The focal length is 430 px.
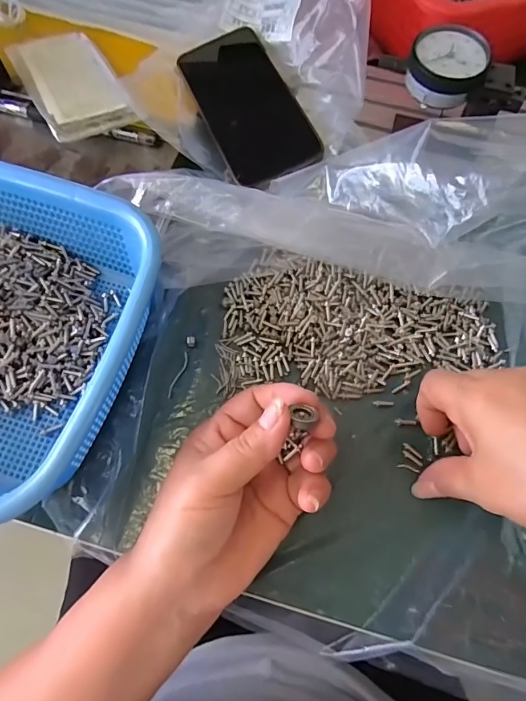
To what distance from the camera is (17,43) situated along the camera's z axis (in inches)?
15.35

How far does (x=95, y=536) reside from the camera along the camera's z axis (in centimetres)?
26.6

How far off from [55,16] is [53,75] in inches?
3.59

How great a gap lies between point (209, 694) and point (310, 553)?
0.435 ft

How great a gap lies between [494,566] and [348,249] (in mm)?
234

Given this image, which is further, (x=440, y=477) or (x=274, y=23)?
(x=274, y=23)

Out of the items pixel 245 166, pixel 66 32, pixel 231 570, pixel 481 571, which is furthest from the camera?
pixel 66 32

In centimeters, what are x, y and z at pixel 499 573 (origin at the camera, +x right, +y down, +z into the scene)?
(14.0, 13.2, 25.7)

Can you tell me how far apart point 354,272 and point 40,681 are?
1.083ft

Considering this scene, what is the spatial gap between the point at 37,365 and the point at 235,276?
15.5cm

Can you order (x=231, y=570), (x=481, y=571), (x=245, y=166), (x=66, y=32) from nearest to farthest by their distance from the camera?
(x=231, y=570) < (x=481, y=571) < (x=245, y=166) < (x=66, y=32)

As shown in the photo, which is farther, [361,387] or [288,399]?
[361,387]

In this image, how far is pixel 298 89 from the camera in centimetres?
38.4

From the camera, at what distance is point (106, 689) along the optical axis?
9.26 inches

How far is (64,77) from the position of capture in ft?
1.205

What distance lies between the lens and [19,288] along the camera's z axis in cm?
30.3

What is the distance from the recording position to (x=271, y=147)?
35.7 centimetres

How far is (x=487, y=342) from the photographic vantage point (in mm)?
321

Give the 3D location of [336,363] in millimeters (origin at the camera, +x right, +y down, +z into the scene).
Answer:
(53, 10, 309)

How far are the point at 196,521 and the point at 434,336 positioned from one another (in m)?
0.214

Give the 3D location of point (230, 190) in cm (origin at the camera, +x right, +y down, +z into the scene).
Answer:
(-2.2, -10.5, 28.5)

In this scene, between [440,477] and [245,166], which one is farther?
[245,166]

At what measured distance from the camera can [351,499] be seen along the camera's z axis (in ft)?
0.912
